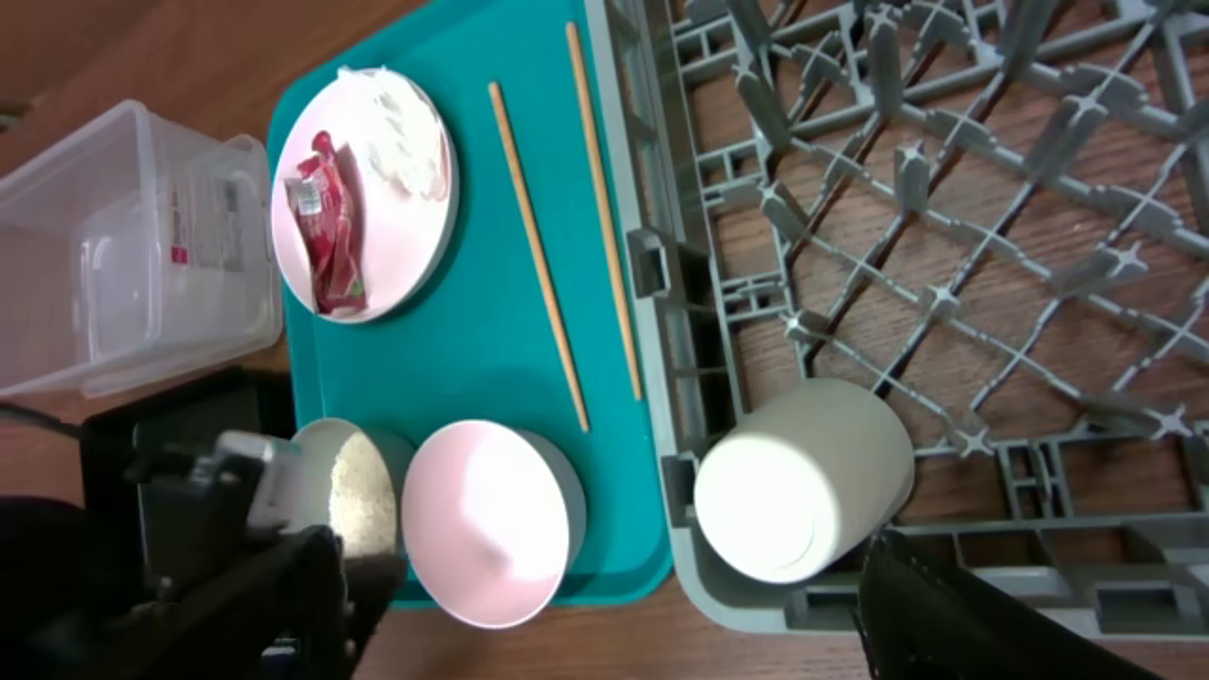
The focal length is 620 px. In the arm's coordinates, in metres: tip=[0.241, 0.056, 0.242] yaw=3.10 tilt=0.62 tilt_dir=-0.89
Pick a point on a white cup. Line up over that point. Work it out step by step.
White cup: at (803, 480)
Going straight down, the gripper lands at: (766, 445)
Error right in the image: about 0.012 m
Error up in the image: about -0.011 m
Image right, in the arm's axes = (cos(yaw), sin(yaw)) = (cos(3.10), sin(3.10)) = (-0.999, 0.042)
Image up, in the arm's axes = (-sin(yaw), cos(yaw)) = (-0.042, -0.999)
Move = error right * image right + error up * image up = 0.012 * (-0.999, 0.042) + (-0.011) * (-0.042, -0.999) = (-0.012, 0.011) m
New position = tip + move = (0.241, 0.056) + (-0.012, 0.011) = (0.229, 0.067) m
Distance to move = sqrt((-0.012)^2 + 0.011^2) = 0.016 m
Lined up to begin with (within 0.02 m)? 0.016 < 0.02, so yes
